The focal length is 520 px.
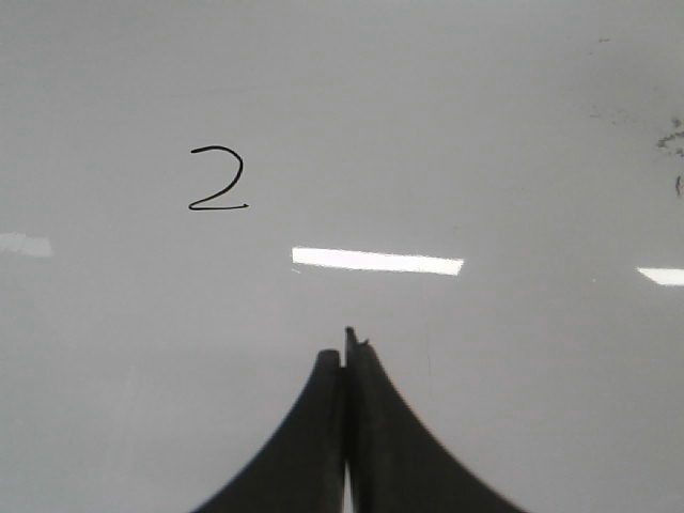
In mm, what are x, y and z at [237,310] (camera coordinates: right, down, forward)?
(-69, 45, 361)

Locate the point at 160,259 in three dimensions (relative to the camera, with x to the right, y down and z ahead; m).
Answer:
(-0.123, 0.010, 0.364)

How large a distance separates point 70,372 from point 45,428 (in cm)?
3.9

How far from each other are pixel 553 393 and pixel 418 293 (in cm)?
11.3

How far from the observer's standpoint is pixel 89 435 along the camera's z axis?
0.35m

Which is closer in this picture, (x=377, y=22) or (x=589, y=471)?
(x=589, y=471)

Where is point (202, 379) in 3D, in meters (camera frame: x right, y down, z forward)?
(-0.092, 0.091, 0.356)

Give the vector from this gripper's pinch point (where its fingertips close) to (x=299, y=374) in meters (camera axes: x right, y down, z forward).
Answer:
(-0.030, 0.057, 0.241)

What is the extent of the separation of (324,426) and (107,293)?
32.1cm

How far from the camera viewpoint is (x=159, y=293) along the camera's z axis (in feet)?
1.19

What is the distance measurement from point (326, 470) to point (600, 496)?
361mm

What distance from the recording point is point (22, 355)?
1.168 feet

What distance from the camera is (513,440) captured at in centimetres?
35.6

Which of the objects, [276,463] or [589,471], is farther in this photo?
[589,471]

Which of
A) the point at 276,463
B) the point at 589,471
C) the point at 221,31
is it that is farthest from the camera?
the point at 221,31

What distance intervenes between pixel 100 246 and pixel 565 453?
0.34 metres

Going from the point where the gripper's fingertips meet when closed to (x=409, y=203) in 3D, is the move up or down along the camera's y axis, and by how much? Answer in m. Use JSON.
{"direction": "up", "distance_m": 0.061}

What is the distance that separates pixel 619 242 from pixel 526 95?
0.407 feet

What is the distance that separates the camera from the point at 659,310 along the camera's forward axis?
0.37 meters

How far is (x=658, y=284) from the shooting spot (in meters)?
0.37

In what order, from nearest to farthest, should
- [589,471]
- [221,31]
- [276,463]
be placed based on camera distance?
[276,463]
[589,471]
[221,31]

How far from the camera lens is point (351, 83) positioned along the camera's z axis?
0.39 m

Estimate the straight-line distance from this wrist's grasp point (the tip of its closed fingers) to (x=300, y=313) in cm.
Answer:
24.8

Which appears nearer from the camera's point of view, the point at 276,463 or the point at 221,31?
the point at 276,463

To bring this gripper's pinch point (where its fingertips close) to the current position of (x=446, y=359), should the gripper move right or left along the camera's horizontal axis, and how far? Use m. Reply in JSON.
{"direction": "right", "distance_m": 0.070}

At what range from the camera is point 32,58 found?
1.259 ft

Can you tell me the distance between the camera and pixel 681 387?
363 mm
